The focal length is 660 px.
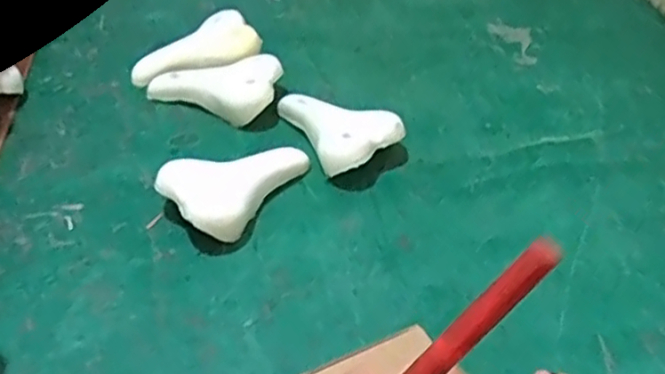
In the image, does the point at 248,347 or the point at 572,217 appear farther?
the point at 572,217

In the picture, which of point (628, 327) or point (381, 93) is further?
point (381, 93)

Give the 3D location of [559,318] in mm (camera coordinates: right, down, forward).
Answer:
(322, 186, 933)

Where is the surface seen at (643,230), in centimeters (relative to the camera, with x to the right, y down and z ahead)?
(50.0, 6.9, 105.8)

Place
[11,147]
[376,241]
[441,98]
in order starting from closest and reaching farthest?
[376,241]
[11,147]
[441,98]

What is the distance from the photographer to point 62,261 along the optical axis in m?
0.962

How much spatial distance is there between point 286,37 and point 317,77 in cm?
12.1

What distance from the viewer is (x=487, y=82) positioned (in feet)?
4.380

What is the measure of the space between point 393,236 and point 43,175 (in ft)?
1.916

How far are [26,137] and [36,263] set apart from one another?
28.8 cm

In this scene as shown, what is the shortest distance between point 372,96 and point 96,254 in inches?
23.32

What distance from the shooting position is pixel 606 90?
52.61 inches

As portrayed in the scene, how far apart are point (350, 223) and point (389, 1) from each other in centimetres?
65.0

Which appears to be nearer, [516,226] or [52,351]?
[52,351]

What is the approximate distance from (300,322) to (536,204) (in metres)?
0.438

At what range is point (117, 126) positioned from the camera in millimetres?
1198

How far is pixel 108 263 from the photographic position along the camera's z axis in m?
0.957

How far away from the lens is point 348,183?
1.096 m

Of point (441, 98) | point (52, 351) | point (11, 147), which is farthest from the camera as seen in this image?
point (441, 98)

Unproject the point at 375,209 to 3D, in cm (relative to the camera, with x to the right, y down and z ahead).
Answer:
(7.1, 3.7, 108.1)

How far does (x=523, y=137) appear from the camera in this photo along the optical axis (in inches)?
47.64

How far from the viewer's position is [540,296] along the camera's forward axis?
3.119 feet

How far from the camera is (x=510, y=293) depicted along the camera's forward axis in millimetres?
242
